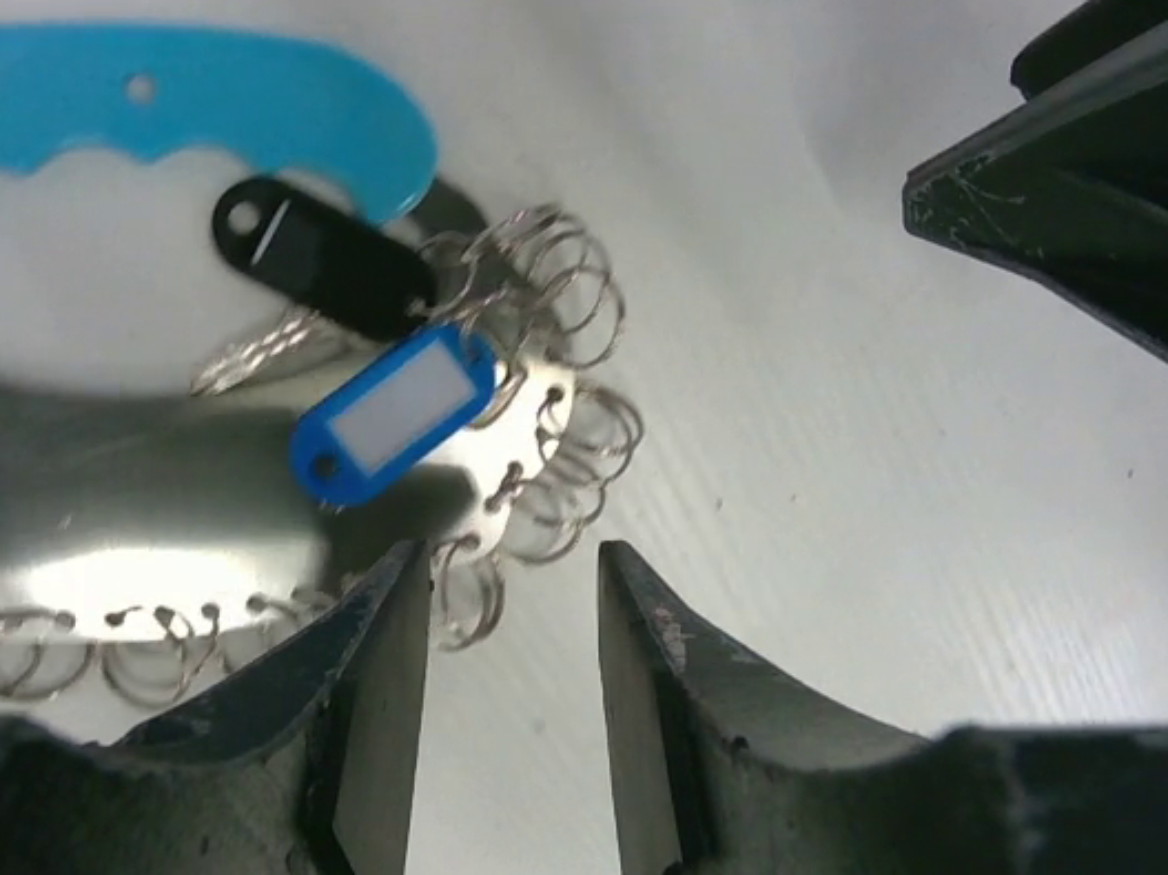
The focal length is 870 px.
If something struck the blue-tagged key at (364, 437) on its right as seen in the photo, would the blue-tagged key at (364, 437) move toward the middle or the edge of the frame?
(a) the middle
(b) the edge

b

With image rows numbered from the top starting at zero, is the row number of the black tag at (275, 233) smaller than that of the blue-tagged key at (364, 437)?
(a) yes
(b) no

a

